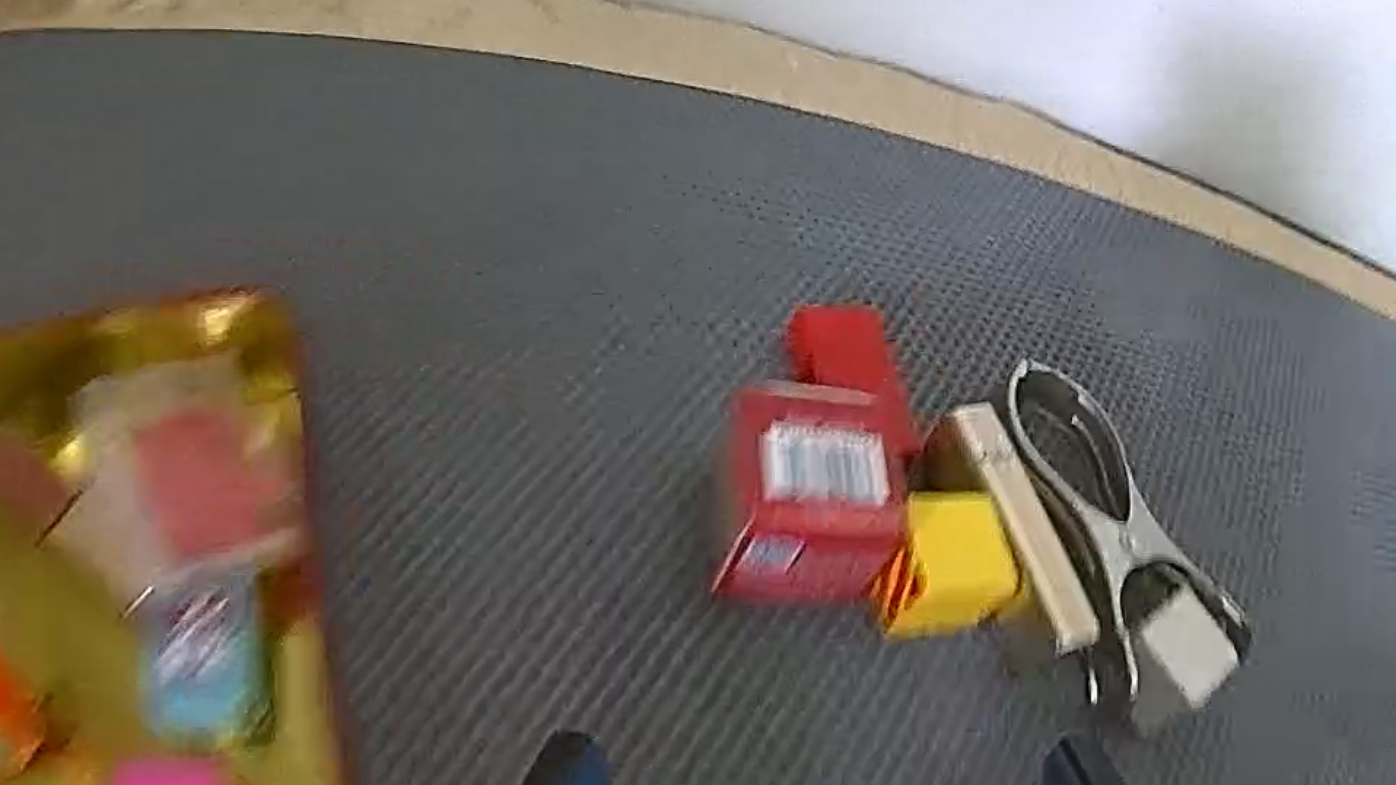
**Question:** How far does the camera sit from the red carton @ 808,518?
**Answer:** Around 23.1 centimetres

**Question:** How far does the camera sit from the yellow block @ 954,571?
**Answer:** Around 25.6 centimetres

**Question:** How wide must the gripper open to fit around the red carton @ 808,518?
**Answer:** Around 4.8 centimetres

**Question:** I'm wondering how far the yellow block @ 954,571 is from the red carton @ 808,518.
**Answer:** Around 5.0 centimetres

